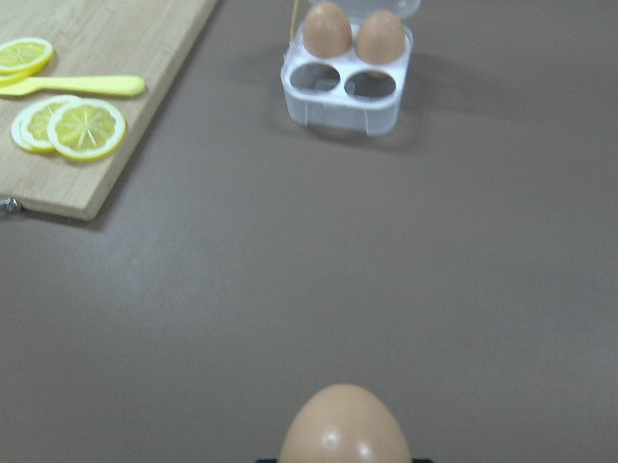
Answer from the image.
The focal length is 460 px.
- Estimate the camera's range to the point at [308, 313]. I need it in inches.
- The point at [308, 313] sits about 12.3 in away.
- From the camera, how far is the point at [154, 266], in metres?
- About 0.337 m from the camera.
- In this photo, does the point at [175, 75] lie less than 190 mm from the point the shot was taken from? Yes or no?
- No
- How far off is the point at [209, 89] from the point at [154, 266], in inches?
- roughly 7.3 in
